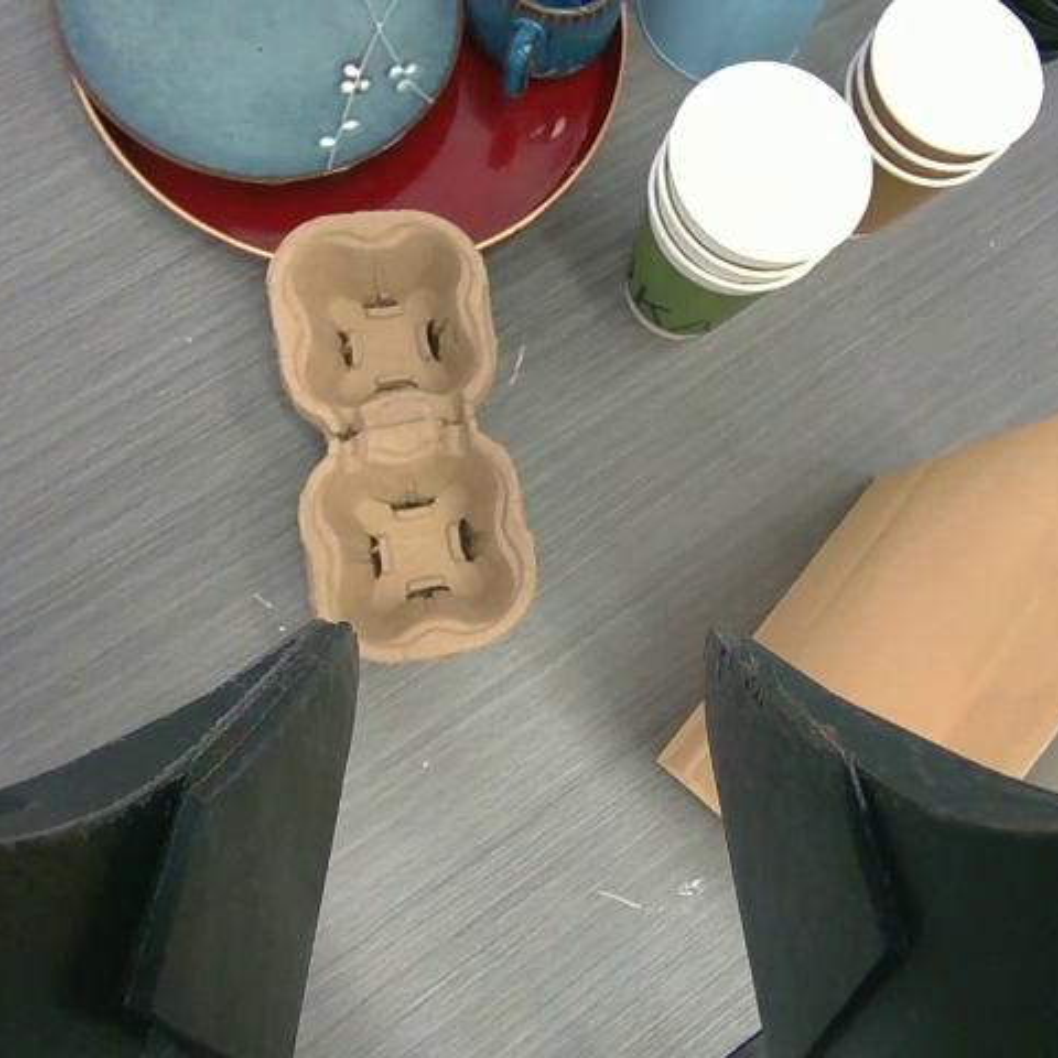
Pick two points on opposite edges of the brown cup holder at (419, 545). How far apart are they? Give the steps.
Actual size ≈ 21.3 cm
Opposite edges: (364, 213), (436, 655)
Size in pixels = √((436 − 364)² + (655 − 213)²) = 448 px
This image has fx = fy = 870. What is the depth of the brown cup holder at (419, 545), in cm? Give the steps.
Distance from the camera = focal length × actual size ÷ size in pixels = 870 × 21.3 ÷ 448 = 41.4 cm
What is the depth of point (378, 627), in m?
0.408
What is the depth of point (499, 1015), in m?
0.440
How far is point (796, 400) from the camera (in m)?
0.503
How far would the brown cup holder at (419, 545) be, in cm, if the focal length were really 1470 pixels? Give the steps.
Distance from the camera = focal length × actual size ÷ size in pixels = 1470 × 21.3 ÷ 448 = 69.9 cm
